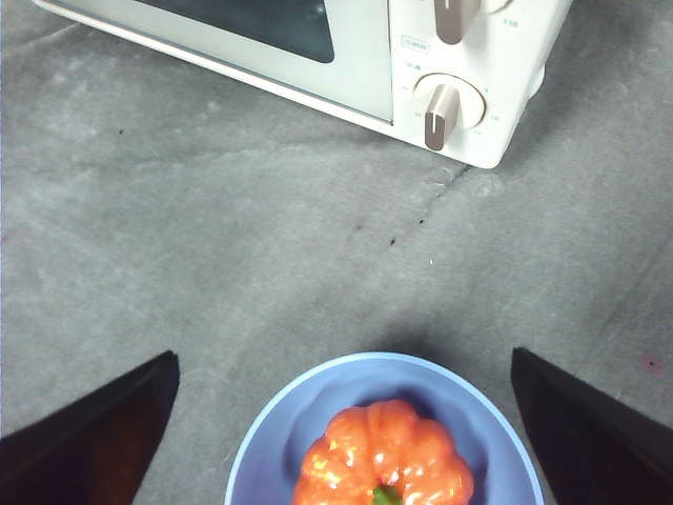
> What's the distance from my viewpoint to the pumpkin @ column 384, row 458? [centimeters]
Approx. 19.9 cm.
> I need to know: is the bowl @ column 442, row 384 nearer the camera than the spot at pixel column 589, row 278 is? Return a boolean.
True
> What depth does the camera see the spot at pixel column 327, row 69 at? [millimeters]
Approx. 265 mm.
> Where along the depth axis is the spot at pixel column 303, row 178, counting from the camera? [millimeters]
Approx. 315 mm.
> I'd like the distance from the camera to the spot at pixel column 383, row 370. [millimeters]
Approx. 233 mm.
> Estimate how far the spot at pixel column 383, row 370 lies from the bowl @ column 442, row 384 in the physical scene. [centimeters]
Approx. 2.9 cm.
